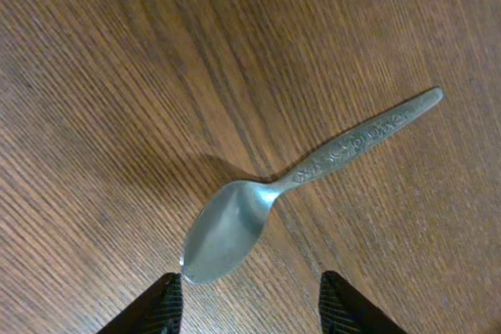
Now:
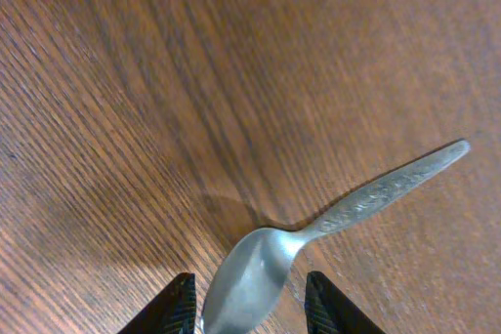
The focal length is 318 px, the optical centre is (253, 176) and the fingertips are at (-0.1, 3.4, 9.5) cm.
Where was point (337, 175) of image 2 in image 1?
[330, 116]
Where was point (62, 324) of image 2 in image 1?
[80, 239]
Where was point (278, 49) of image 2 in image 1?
out of view
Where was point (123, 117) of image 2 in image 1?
[128, 52]
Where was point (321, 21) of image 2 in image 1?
out of view
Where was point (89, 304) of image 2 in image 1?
[102, 223]
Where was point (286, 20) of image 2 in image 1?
out of view
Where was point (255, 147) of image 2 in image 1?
[252, 85]
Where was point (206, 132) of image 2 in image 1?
[206, 69]
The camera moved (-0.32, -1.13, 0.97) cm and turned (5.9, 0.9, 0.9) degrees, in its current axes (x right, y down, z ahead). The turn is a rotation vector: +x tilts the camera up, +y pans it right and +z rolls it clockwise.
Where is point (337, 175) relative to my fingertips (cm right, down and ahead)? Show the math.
Same point in image 1: (330, 116)
Lens distortion: small
With the camera's turn undone = (330, 116) rotated by (-5.9, -0.9, -0.9) degrees = (323, 148)
Parallax in y = 148 - 175 = -27 px
Pixels from centre = 148 - 176 = -28 px
Depth = (focal length × move down - pixels from centre × move ahead) / parallax = (318 × (-1.13) - (-28) × 0.97) / (-27) = (-359.34 - (-27.16)) / (-27) = -332.18 / (-27) = 12.3 cm
Right of the camera = (x - centre x) × depth / focal length = (337 - 253) × 12.3 / 318 = 3.2 cm
Down from the camera = (y - centre y) × depth / focal length = (175 - 176) × 12.3 / 318 = 0.0 cm
From the fingertips = (right, down, depth) - fingertips = (3.2, 0.0, 12.3) - (-0.1, 3.4, 9.5) = (3.3, -3.4, 2.8) cm
Would the fingertips close on that exact spot? no
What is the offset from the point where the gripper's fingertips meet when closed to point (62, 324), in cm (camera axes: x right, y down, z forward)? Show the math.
Same point in image 1: (80, 239)
Lens distortion: small
With the camera's turn undone = (80, 239) rotated by (-5.9, -0.9, -0.9) degrees = (70, 277)
Parallax in y = 277 - 324 = -47 px
Pixels from centre = 277 - 176 = 101 px
Depth = (focal length × move down - pixels from centre × move ahead) / parallax = (318 × (-1.13) - 101 × 0.97) / (-47) = (-359.34 - 97.97) / (-47) = -457.31 / (-47) = 9.7 cm
Right of the camera = (x - centre x) × depth / focal length = (62 - 253) × 9.7 / 318 = -5.8 cm
Down from the camera = (y - centre y) × depth / focal length = (324 - 176) × 9.7 / 318 = 4.5 cm
From the fingertips = (right, down, depth) - fingertips = (-5.8, 4.5, 9.7) - (-0.1, 3.4, 9.5) = (-5.7, 1.1, 0.2) cm
Would the fingertips close on that exact spot? no
